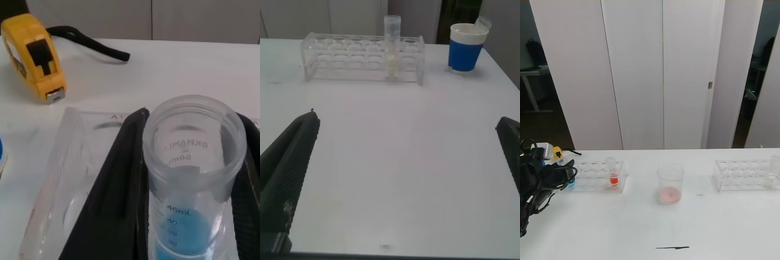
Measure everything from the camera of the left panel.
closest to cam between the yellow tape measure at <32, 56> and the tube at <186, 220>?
the tube
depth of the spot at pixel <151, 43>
approximately 0.320 m
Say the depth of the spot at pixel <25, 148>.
approximately 0.242 m
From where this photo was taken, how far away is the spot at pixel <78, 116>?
approximately 0.160 m
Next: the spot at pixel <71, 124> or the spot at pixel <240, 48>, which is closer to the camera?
the spot at pixel <71, 124>
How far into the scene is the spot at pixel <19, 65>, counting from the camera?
approximately 0.277 m
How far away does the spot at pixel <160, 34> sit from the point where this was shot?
approximately 1.134 m
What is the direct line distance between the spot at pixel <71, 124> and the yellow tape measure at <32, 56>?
approximately 0.118 m
